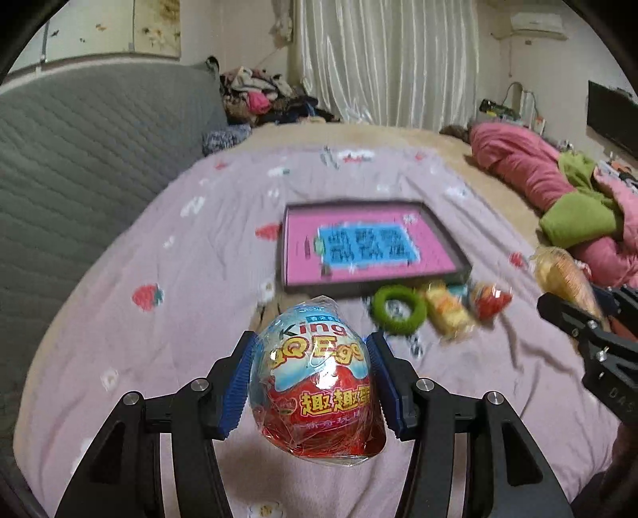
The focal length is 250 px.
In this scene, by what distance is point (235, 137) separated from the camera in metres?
1.080

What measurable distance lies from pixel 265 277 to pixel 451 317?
0.271 metres

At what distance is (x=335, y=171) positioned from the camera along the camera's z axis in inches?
26.54

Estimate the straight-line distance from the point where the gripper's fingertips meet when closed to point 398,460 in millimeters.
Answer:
168

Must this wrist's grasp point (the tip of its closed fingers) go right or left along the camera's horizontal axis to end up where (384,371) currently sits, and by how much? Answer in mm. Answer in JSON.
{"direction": "right", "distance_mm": 25}

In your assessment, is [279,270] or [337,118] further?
[337,118]

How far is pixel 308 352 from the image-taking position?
0.082m

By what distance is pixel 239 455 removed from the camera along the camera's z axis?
7.20 inches

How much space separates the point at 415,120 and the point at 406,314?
279.8 centimetres

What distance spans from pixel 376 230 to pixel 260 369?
415mm

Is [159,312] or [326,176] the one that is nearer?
[159,312]

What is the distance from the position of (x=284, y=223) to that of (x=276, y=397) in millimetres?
393

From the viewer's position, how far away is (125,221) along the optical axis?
21.63 inches

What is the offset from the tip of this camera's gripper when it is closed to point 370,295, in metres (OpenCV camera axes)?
(0.080, -0.003, 0.219)

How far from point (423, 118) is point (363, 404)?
3064 millimetres

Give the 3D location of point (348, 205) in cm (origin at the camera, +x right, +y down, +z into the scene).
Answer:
(7.0, -14.3, 50.1)

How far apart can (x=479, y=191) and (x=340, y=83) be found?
207.5 cm

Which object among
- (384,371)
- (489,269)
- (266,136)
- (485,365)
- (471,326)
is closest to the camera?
(384,371)

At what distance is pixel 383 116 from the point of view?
216.5 cm

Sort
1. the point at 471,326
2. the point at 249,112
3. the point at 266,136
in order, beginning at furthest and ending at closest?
1. the point at 249,112
2. the point at 266,136
3. the point at 471,326

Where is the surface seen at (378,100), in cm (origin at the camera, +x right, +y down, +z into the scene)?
(65.8, -179.7, 204.6)

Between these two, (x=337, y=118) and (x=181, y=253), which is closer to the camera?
(x=181, y=253)

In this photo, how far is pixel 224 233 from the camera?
46.2 cm

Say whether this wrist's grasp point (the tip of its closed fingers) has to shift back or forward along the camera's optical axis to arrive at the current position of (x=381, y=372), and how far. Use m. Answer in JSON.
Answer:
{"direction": "back", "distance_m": 0.048}

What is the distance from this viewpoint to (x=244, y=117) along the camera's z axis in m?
1.406

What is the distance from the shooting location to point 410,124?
2254 mm

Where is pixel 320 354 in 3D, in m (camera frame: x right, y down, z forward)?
(0.002, 0.028, 0.081)
